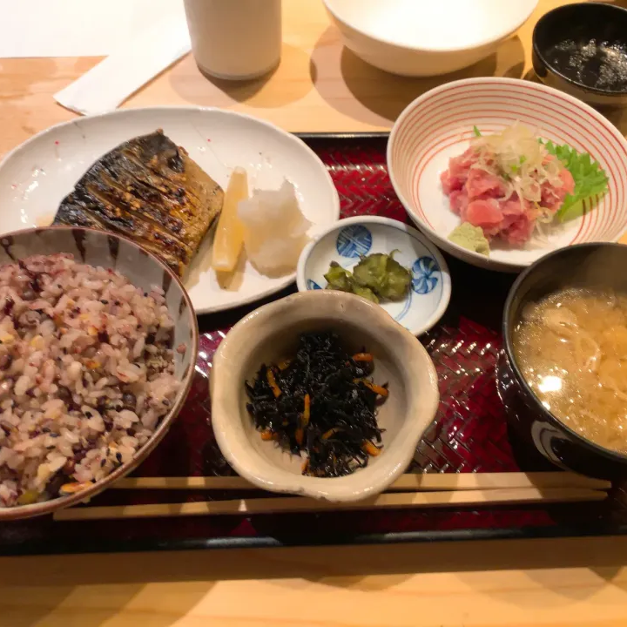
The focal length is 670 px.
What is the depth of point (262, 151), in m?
0.385
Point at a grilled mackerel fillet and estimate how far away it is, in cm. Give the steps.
Location: (146, 198)
Edge pixels: (77, 185), (218, 212)
Size in pixels = √((218 − 77)² + (212 − 185)²) = 144 px
Real size ≈ 7.2 cm
Depth = focal length × real size / size in pixels = 670 × 7.2 / 144 = 33.5 cm
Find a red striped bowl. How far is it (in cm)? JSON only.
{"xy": [494, 114], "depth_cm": 39.8}
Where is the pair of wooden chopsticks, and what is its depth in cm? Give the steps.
Location: (394, 498)
Edge pixels: (54, 515), (607, 485)
Size in pixels = √((607 − 54)² + (515 − 485)²) = 554 px
Real size ≈ 22.6 cm
Depth = focal length × real size / size in pixels = 670 × 22.6 / 554 = 27.3 cm
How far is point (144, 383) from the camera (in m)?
0.263
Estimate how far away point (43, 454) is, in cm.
24.1
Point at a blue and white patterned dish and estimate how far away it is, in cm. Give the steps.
Location: (383, 240)
Edge pixels: (315, 239), (449, 293)
Size in pixels = √((449 − 315)² + (293 − 239)²) = 144 px
Real size ≈ 7.4 cm
Depth = focal length × real size / size in pixels = 670 × 7.4 / 144 = 34.4 cm
